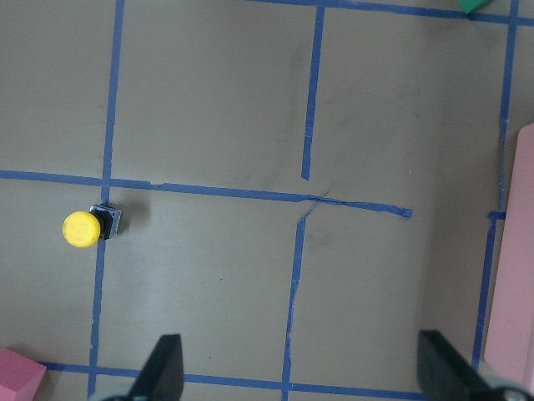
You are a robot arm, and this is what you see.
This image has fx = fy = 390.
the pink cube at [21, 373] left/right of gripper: Left
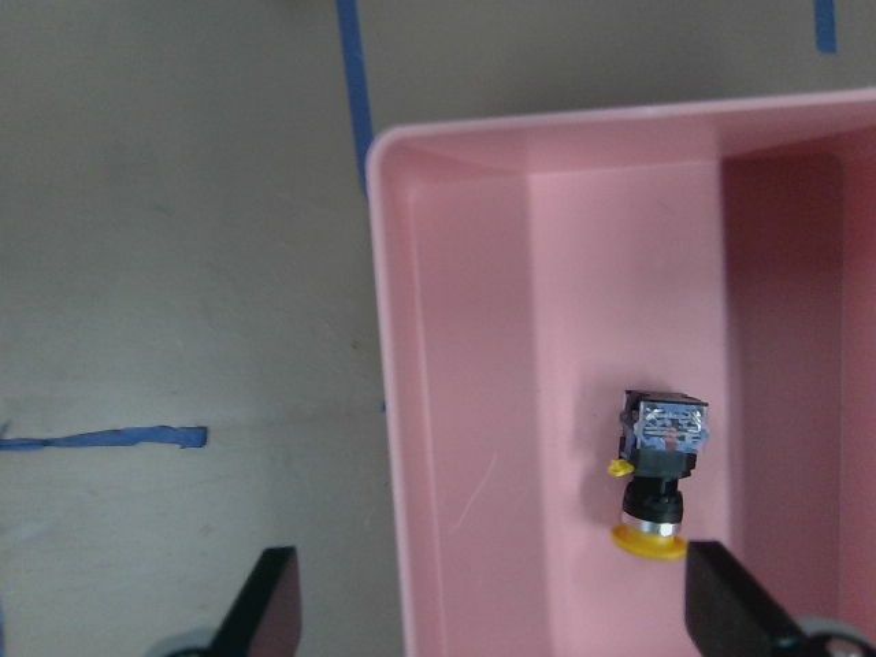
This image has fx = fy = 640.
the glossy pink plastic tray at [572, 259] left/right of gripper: Right
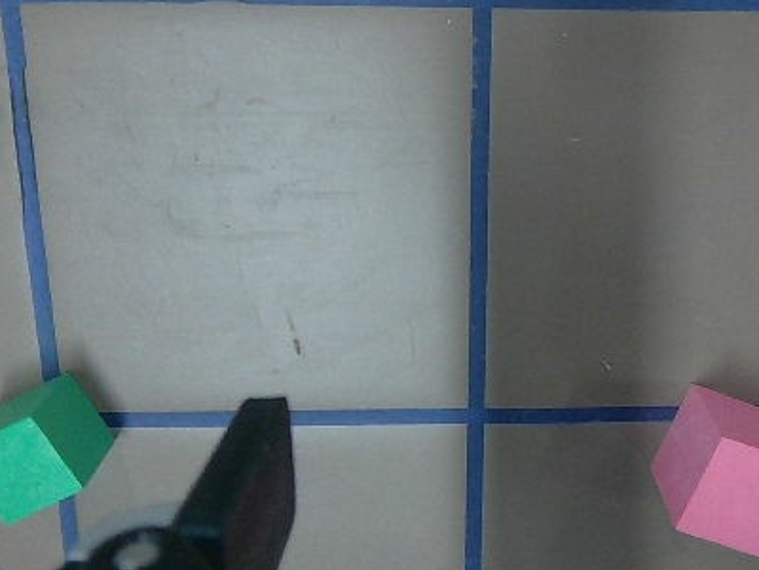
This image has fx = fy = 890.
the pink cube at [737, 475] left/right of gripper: Right
